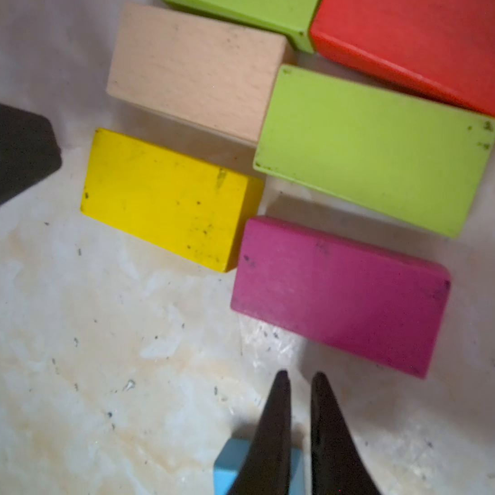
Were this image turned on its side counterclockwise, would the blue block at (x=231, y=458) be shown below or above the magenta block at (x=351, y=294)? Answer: Below
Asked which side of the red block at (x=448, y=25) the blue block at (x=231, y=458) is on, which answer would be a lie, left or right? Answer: Right
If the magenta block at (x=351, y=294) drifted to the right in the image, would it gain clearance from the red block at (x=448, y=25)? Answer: No
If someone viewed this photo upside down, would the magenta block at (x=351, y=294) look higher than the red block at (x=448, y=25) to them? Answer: Yes
